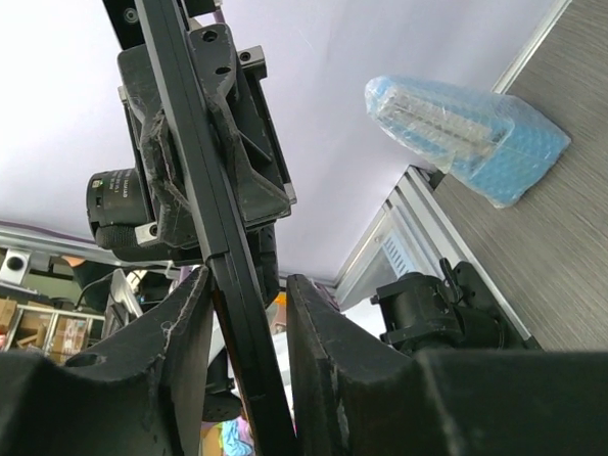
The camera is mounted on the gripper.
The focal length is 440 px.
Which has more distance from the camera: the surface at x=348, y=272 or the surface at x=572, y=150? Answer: The surface at x=348, y=272
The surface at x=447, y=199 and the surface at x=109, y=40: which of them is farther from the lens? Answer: The surface at x=447, y=199
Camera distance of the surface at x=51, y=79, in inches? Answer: 21.4 inches
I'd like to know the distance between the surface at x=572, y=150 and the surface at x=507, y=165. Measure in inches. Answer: 2.6 inches
